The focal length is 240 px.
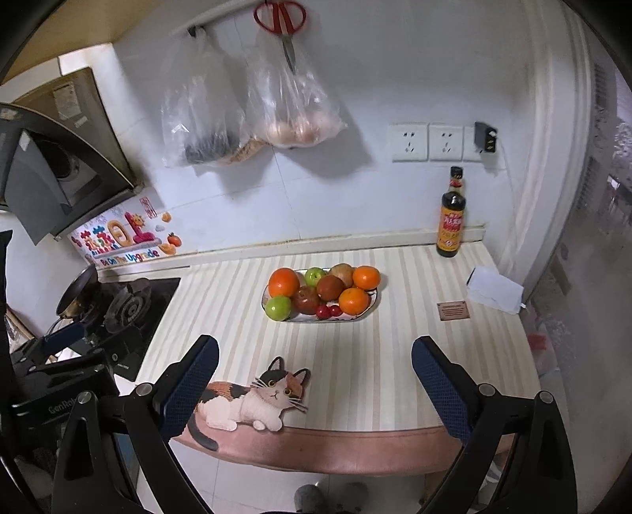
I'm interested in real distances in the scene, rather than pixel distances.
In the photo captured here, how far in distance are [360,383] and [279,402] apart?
0.535 ft

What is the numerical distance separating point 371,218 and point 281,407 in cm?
50.3

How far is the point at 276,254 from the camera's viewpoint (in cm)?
73.3

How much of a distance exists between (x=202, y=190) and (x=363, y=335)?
0.56m

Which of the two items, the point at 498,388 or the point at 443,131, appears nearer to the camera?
the point at 498,388

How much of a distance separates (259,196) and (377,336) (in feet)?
1.47

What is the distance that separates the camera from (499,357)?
37.5 centimetres

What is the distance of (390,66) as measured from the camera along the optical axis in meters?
0.34

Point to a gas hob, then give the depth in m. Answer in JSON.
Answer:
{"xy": [125, 311], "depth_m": 0.679}

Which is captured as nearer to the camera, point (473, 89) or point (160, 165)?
point (473, 89)

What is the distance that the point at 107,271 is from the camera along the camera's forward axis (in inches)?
35.93

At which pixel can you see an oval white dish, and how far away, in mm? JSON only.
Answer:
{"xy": [372, 303], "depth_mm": 521}

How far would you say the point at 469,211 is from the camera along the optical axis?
0.56 meters

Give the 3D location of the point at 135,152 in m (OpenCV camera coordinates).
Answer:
(-0.511, -0.333, 0.500)

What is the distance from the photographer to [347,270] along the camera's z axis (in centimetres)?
55.3

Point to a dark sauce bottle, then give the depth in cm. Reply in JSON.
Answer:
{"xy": [451, 217], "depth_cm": 50.8}

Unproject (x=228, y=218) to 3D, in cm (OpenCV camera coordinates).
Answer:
(-24.7, -14.4, 66.9)

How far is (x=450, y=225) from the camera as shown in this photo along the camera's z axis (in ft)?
1.72

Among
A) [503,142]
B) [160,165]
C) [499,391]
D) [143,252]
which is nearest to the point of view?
[499,391]

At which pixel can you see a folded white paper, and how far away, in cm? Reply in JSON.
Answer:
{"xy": [493, 289], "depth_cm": 46.8}

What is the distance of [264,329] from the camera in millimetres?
561

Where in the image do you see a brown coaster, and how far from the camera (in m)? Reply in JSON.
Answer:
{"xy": [453, 309], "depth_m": 0.487}
